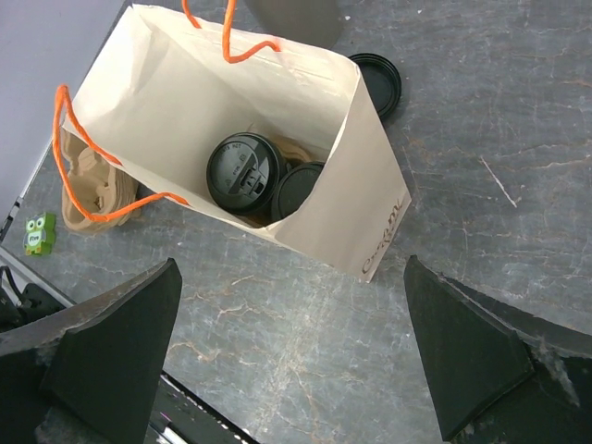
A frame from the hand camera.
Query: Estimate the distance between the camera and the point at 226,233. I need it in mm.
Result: It's about 554 mm away.
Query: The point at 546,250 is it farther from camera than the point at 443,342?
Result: Yes
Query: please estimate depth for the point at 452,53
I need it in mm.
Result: Roughly 493 mm.
